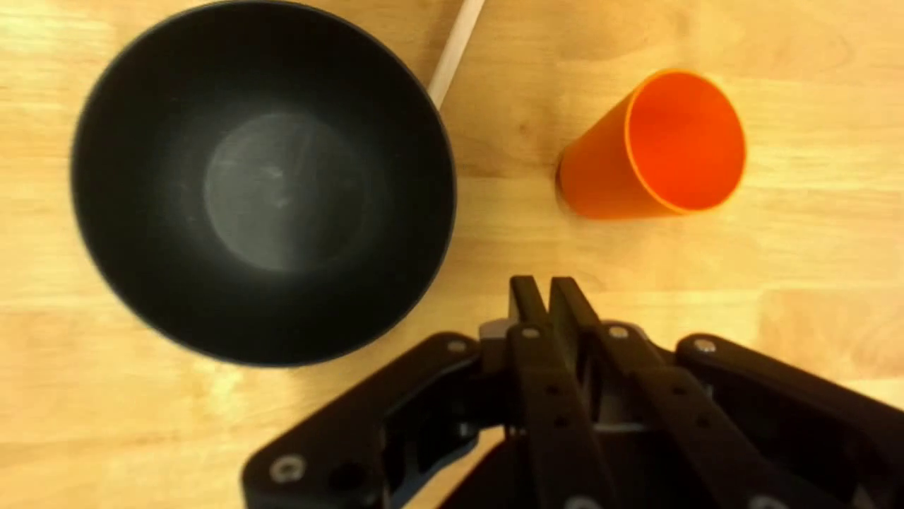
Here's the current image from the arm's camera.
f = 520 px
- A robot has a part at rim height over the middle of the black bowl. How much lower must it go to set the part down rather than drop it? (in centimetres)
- About 6.2cm.
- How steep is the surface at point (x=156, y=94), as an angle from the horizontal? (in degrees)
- About 68°.
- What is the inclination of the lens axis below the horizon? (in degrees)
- About 76°.
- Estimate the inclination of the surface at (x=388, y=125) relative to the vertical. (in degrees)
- About 27°.
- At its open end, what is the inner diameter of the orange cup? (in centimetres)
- About 6.0cm.
